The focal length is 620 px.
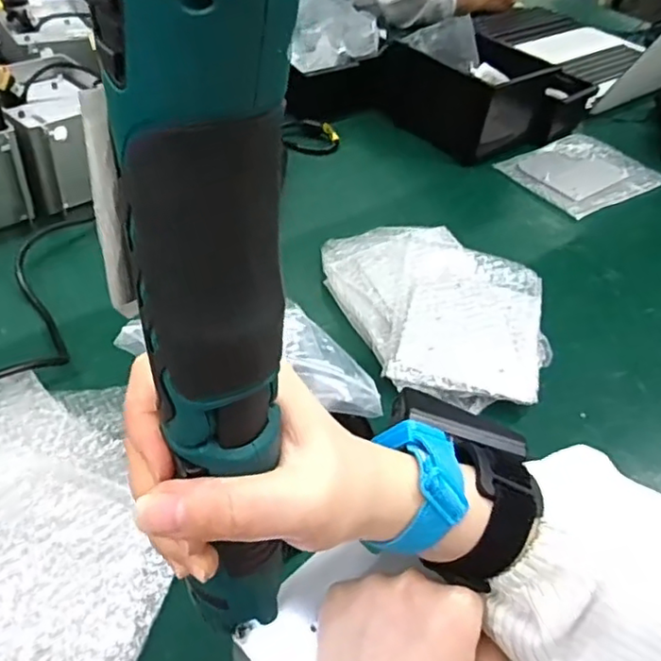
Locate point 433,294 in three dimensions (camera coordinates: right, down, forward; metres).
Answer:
(0.105, -0.036, 0.629)

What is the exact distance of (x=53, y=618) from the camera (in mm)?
375

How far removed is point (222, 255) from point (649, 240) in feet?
2.631

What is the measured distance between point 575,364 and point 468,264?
0.494 ft

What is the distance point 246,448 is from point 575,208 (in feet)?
2.500

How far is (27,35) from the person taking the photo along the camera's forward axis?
2.760 ft

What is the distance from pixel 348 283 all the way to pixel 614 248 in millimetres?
374

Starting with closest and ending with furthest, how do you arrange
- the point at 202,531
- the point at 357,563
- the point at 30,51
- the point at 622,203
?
the point at 202,531 → the point at 357,563 → the point at 30,51 → the point at 622,203

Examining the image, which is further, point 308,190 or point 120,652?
point 308,190

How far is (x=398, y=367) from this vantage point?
0.558 metres

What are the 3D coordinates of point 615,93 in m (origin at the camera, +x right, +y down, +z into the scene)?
(0.452, -0.376, 1.000)

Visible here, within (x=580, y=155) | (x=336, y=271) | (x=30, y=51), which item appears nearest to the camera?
(x=336, y=271)

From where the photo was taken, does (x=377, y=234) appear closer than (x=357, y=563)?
No

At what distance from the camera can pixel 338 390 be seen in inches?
15.77

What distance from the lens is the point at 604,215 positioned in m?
0.829

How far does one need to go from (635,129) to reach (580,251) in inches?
16.06

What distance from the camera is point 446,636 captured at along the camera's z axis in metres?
0.256

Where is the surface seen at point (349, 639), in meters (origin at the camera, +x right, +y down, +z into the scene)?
(0.009, 0.136, 0.266)

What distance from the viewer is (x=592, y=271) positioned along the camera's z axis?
755mm

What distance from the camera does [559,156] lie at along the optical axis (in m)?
0.930

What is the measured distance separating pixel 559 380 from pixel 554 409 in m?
0.034

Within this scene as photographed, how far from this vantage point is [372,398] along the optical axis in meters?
0.407

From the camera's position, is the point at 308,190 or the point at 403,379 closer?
the point at 403,379
